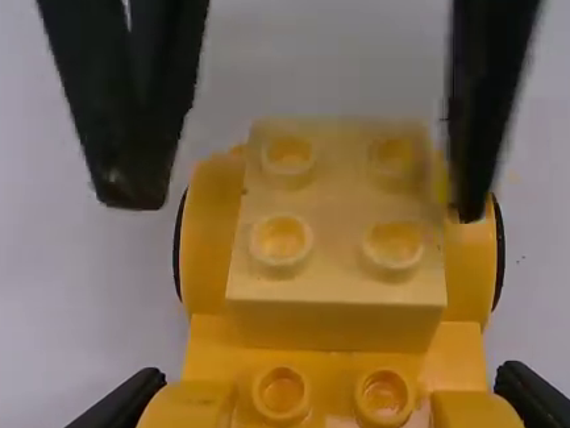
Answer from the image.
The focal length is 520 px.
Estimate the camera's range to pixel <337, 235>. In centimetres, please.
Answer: Somewhere near 7.9 cm.
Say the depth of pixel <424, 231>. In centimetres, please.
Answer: 7.8 cm or so.
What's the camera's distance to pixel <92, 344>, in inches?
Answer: I'd estimate 4.4 in.
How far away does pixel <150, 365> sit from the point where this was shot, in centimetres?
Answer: 10.7 cm.
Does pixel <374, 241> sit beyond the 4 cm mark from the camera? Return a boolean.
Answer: True
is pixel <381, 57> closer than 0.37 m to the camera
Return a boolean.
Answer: True
